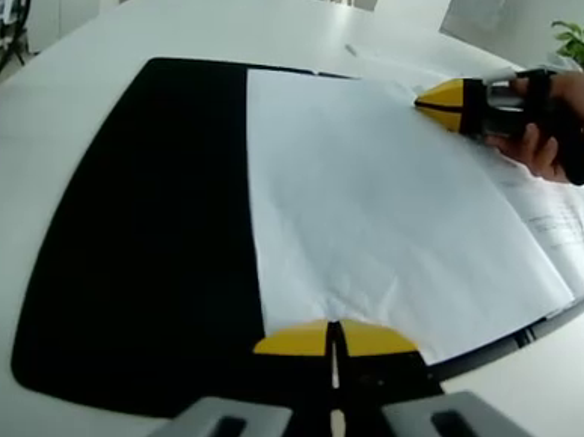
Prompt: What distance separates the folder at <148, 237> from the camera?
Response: 14.5 centimeters

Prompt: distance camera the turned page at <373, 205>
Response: 18.3 centimeters

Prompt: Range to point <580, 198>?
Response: 23.5 centimeters

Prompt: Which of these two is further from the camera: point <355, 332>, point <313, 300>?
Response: Point <313, 300>

